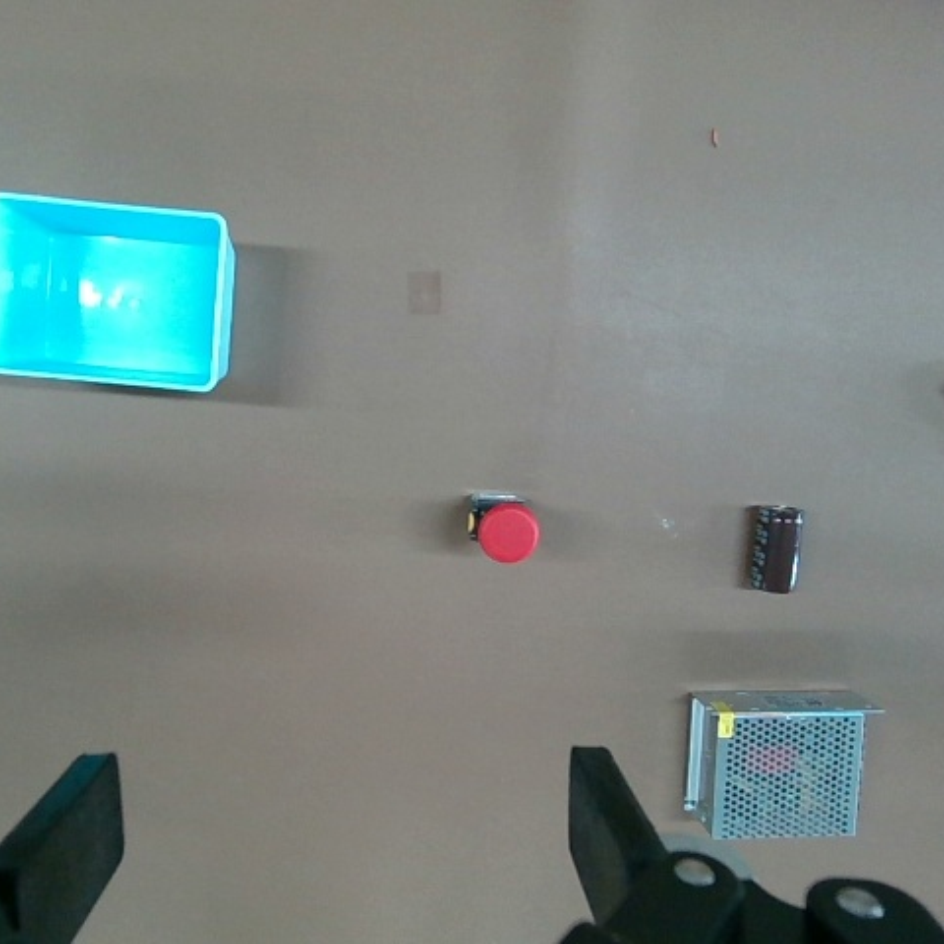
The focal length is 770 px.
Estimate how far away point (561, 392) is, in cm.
55.3
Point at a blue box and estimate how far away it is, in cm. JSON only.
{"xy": [105, 294], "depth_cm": 53.3}
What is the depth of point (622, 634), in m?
0.576
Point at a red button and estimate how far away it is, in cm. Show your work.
Location: (506, 530)
Endpoints: (478, 533), (537, 533)
Span in pixels = 537 − 478 = 59 px
Physical span ≈ 3.8 cm
Distance from the camera = focal length × physical span / span in pixels = 770 × 3.8 / 59 = 49.6 cm
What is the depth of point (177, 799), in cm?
57.8
